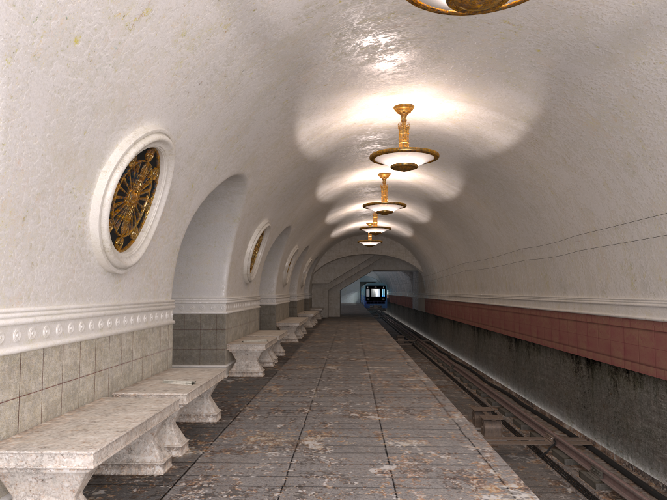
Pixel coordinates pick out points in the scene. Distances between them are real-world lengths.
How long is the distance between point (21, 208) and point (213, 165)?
317 centimetres

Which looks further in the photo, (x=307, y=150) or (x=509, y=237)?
(x=509, y=237)

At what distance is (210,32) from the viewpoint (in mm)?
4323

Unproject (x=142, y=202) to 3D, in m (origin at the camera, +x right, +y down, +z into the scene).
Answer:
(-1.71, -0.42, 5.19)

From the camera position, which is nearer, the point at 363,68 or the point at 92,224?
the point at 92,224

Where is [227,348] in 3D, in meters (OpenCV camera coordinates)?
(-1.64, 1.53, 8.97)

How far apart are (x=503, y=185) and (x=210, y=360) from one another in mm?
5963

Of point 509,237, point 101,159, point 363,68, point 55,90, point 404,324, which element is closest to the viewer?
point 55,90

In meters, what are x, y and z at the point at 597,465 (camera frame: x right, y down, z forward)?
(3.24, 2.64, 7.08)

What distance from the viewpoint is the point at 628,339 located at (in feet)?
25.0

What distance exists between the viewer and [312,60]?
599 centimetres

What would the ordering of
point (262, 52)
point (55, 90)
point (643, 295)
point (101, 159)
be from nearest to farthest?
1. point (55, 90)
2. point (101, 159)
3. point (262, 52)
4. point (643, 295)

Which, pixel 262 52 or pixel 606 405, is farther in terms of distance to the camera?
pixel 606 405

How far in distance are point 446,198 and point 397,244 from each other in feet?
44.0

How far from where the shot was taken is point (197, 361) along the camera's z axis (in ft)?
29.2

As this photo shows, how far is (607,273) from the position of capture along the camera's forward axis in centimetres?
813

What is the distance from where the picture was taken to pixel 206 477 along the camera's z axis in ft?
13.5

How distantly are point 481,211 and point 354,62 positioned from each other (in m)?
7.20

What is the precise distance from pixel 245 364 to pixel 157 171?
4.72 metres

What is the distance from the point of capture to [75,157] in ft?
12.1

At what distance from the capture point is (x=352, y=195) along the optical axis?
613 inches

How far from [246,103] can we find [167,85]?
160cm

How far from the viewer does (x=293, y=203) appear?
11933 millimetres
